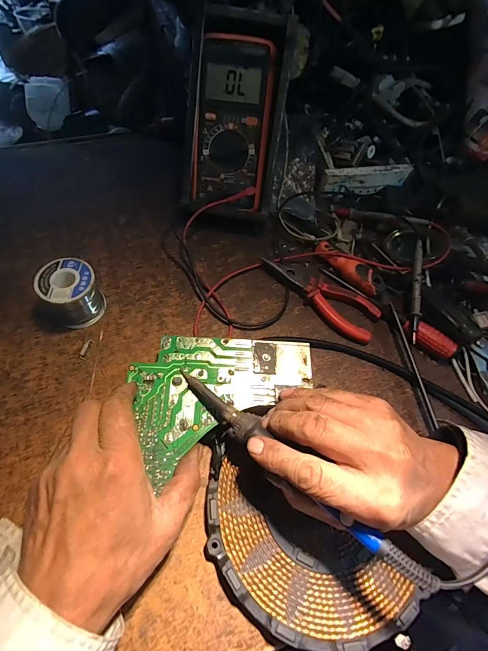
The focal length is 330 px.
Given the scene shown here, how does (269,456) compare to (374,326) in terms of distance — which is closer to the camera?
(269,456)

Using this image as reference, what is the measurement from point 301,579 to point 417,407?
192mm

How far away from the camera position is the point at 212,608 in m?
0.245

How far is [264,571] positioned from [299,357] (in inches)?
6.63

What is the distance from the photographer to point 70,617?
0.181 metres

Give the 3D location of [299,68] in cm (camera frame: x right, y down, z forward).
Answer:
(7.3, -33.9, 42.8)

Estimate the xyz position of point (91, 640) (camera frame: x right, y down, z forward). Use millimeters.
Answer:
(-83, 170, 180)

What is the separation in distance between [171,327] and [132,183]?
0.228m

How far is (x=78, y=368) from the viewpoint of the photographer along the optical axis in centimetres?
31.5

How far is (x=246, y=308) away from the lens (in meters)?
0.372

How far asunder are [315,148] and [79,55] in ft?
5.394

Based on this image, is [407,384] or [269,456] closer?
[269,456]

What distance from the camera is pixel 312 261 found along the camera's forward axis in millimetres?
416

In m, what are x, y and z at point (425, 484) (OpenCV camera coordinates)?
(0.121, 0.106, 0.227)

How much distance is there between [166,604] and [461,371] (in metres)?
0.352

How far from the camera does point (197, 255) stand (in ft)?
1.313

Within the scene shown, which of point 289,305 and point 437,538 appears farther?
point 289,305

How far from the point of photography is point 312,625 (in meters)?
0.239

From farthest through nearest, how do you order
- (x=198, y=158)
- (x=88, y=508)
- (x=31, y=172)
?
(x=31, y=172), (x=198, y=158), (x=88, y=508)

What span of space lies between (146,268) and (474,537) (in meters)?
0.374

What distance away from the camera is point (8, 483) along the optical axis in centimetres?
26.3

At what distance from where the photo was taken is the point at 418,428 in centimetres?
33.0

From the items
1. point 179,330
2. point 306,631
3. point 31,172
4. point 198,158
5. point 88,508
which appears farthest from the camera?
point 31,172
